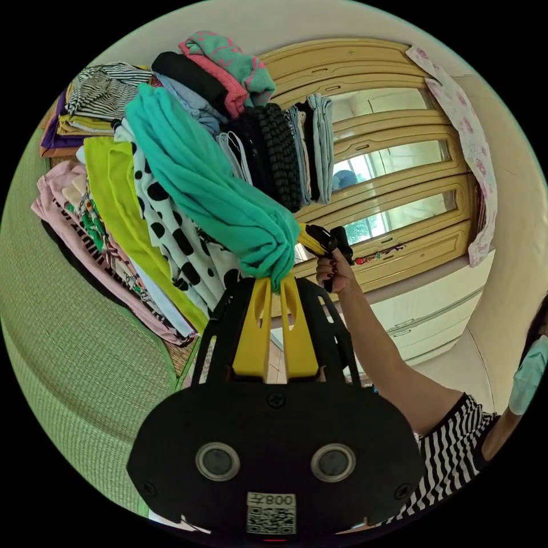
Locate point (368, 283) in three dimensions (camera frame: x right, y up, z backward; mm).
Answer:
(732, -34, -1156)

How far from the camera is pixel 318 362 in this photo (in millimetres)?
65

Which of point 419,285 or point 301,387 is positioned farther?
point 419,285

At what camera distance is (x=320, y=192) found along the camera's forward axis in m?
0.45

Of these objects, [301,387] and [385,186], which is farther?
[385,186]

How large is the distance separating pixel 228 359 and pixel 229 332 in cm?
1.5

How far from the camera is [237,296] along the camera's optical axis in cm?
9.9

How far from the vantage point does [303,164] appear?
0.41 m

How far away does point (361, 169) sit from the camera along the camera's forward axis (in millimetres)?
726

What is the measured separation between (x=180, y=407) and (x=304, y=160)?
1.824 ft

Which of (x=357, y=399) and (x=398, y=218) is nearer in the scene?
(x=357, y=399)

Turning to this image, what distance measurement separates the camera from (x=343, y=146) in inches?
25.53

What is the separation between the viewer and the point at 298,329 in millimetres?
80

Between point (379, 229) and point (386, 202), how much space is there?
0.624ft

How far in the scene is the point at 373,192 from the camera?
75.8 centimetres

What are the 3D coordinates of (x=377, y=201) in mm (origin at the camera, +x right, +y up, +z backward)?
(603, 463, -780)

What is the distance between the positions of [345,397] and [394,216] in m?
1.20
